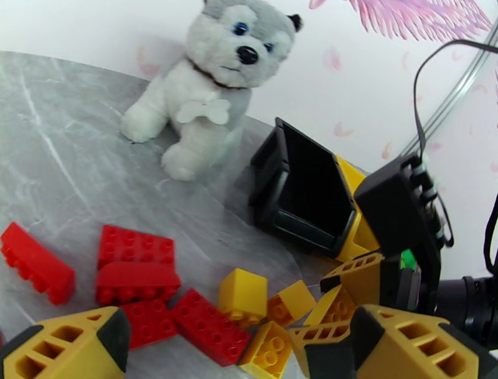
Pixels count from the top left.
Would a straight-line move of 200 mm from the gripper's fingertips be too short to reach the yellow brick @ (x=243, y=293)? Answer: no
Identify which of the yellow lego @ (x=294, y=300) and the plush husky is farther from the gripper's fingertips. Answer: the plush husky
